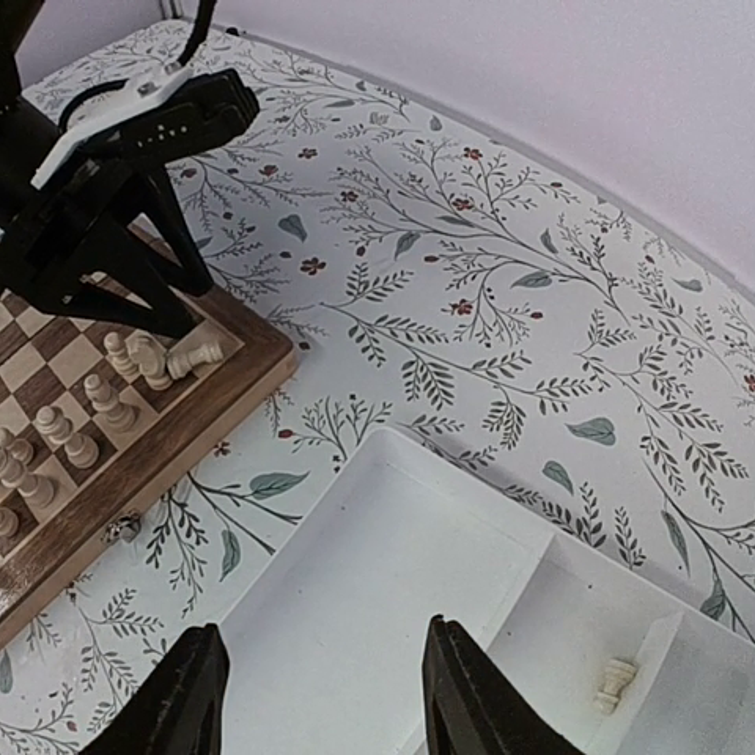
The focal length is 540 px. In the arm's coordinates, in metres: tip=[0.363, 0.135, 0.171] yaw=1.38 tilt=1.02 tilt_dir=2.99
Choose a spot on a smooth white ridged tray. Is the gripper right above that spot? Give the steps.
Smooth white ridged tray: at (408, 541)
Spot straight below the gripper: (344, 669)
Offset right in the picture ≈ 0.035 m
Offset up in the picture ≈ 0.063 m
Picture right, in the arm's axes = (cos(yaw), sin(yaw)) = (cos(1.38), sin(1.38)) = (0.190, 0.982)
Picture up, in the arm's axes = (-sin(yaw), cos(yaw)) = (-0.982, 0.190)
Move = offset right × picture right + offset up × picture up = 0.035 × (0.190, 0.982) + 0.063 × (-0.982, 0.190) = (-0.055, 0.046) m
Goal = tip + move = (0.363, 0.135) + (-0.055, 0.046) = (0.308, 0.181) m
Length of the move = √((-0.055)² + 0.046²) = 0.072 m
Lined up (within 0.02 m)? 0.072 ≥ 0.02, so no
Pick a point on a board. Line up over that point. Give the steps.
Board: at (16, 360)
Spot straight below the gripper: (344, 669)
Offset right in the picture ≈ -0.207 m
Offset up in the picture ≈ 0.178 m
Picture right, in the arm's axes = (cos(yaw), sin(yaw)) = (cos(1.38), sin(1.38)) = (0.190, 0.982)
Picture up, in the arm's axes = (-sin(yaw), cos(yaw)) = (-0.982, 0.190)
Move = offset right × picture right + offset up × picture up = -0.207 × (0.190, 0.982) + 0.178 × (-0.982, 0.190) = (-0.214, -0.169) m
Goal = tip + move = (0.363, 0.135) + (-0.214, -0.169) = (0.149, -0.034) m
Length of the move = √((-0.214)² + (-0.169)²) = 0.273 m
Lined up already (within 0.02 m)? 0.273 ≥ 0.02, so no
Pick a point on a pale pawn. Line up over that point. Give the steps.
Pale pawn: at (117, 416)
Spot straight below the gripper: (344, 669)
Offset right in the picture ≈ -0.116 m
Offset up in the picture ≈ 0.127 m
Picture right, in the arm's axes = (cos(yaw), sin(yaw)) = (cos(1.38), sin(1.38)) = (0.190, 0.982)
Picture up, in the arm's axes = (-sin(yaw), cos(yaw)) = (-0.982, 0.190)
Move = offset right × picture right + offset up × picture up = -0.116 × (0.190, 0.982) + 0.127 × (-0.982, 0.190) = (-0.147, -0.090) m
Goal = tip + move = (0.363, 0.135) + (-0.147, -0.090) = (0.216, 0.045) m
Length of the move = √((-0.147)² + (-0.090)²) = 0.172 m
Lined up already (within 0.02 m)? 0.172 ≥ 0.02, so no
